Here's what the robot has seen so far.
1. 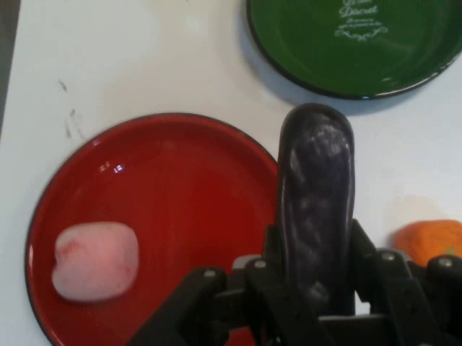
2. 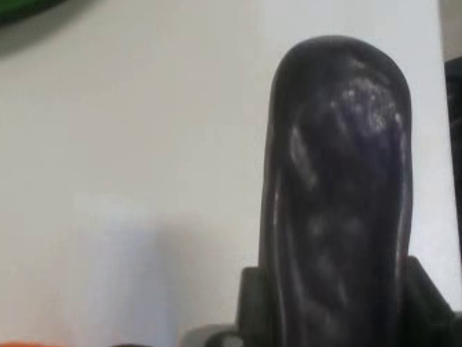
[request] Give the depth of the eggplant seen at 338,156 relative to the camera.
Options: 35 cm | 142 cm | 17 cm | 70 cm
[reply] 17 cm
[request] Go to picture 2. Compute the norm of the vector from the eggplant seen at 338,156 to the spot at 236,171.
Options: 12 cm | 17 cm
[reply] 17 cm
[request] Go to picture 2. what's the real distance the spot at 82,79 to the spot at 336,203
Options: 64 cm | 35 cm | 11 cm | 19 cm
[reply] 19 cm
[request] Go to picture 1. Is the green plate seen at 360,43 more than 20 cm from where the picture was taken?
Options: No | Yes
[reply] Yes
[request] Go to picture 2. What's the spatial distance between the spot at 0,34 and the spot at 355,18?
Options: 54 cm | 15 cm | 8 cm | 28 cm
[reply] 15 cm
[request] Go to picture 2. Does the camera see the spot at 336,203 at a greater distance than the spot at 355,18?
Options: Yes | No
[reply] No
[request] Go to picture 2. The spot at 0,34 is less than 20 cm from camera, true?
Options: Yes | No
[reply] No
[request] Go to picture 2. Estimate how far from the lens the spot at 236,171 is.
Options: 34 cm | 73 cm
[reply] 34 cm
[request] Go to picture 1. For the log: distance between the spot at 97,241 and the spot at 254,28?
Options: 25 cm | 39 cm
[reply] 25 cm
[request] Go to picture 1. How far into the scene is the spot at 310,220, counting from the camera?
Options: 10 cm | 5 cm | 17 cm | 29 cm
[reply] 17 cm
